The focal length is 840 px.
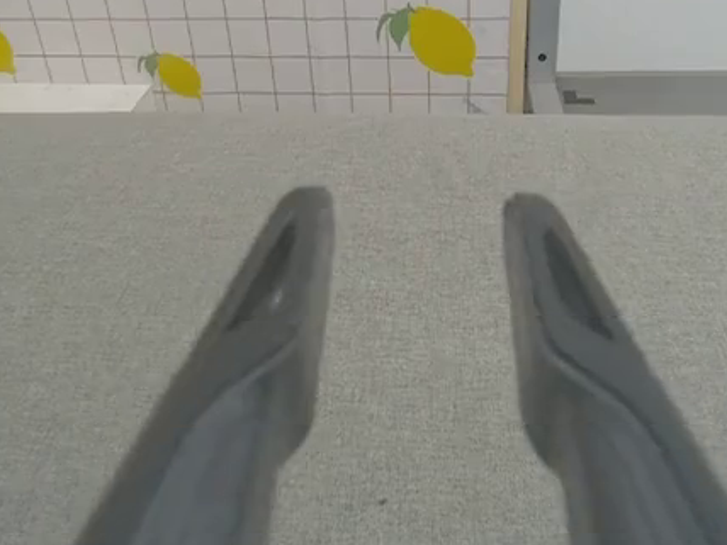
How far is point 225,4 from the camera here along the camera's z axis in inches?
38.86

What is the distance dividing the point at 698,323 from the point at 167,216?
25.1 cm

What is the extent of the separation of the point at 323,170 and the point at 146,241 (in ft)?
0.34

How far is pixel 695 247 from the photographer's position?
0.39 metres

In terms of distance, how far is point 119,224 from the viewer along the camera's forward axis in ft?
1.38

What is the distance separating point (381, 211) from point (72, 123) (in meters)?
0.23

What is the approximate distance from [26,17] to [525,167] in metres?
0.82

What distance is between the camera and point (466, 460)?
0.30 m

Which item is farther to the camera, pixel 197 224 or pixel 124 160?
pixel 124 160

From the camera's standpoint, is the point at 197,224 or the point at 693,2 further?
the point at 693,2

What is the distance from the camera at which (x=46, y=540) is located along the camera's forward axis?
287 millimetres

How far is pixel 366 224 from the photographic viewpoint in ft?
1.34

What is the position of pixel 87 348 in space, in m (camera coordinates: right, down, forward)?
(-0.110, 0.030, 0.351)

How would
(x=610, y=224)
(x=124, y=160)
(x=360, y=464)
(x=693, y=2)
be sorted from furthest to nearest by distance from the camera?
(x=693, y=2), (x=124, y=160), (x=610, y=224), (x=360, y=464)

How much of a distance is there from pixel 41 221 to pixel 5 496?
16.5 centimetres

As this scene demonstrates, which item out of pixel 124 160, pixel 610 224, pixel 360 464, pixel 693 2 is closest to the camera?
pixel 360 464

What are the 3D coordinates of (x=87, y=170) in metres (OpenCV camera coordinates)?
(-0.152, -0.057, 0.467)

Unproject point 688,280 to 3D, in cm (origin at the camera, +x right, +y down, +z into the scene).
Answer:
(14.2, 0.4, 36.5)

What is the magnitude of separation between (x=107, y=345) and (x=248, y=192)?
12.0cm

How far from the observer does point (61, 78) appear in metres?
1.08

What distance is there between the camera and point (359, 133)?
0.49m

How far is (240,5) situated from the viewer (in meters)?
0.99

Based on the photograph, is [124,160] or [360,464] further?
[124,160]
